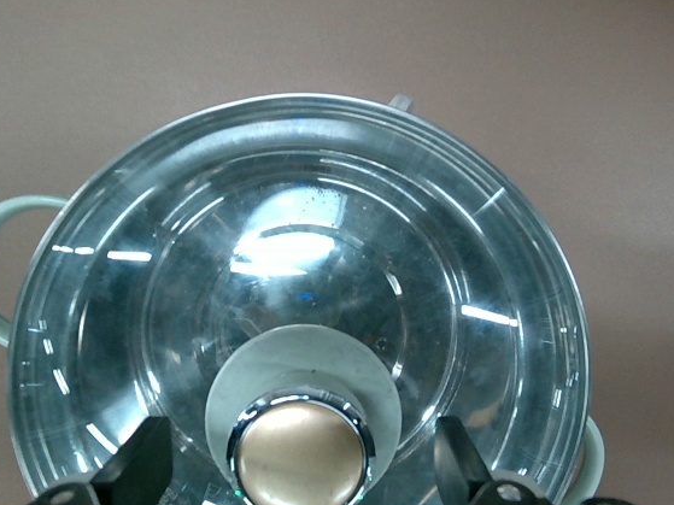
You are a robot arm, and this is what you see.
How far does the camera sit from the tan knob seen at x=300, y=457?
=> 0.138 m
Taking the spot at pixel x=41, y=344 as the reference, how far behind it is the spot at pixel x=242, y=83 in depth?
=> 0.120 m
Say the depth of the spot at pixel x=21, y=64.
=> 0.306 m
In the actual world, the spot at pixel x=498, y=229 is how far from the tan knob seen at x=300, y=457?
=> 0.129 m
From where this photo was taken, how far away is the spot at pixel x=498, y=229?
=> 0.208 m
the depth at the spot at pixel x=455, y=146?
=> 0.200 m
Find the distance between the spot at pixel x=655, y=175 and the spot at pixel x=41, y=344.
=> 0.402 m
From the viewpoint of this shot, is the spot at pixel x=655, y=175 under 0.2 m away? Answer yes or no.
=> No
